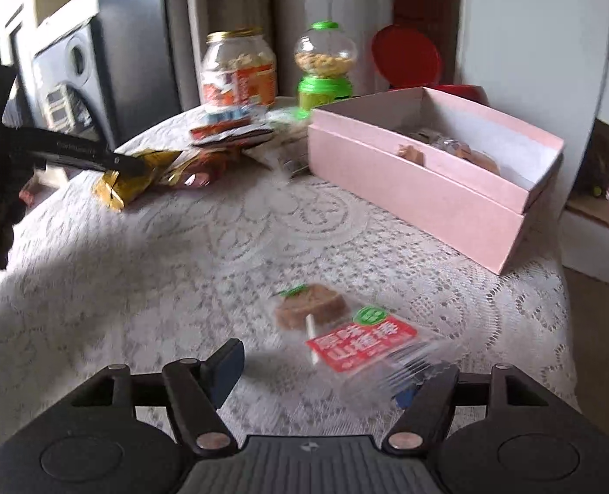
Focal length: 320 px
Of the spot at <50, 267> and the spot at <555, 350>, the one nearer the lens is the spot at <555, 350>.
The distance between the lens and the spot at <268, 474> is 1.8 inches.
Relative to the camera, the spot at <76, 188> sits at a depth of 13.1 inches.
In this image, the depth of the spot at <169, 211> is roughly 10.7 inches.
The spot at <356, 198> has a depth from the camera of 10.9 inches.
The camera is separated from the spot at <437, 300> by 7.3 inches.
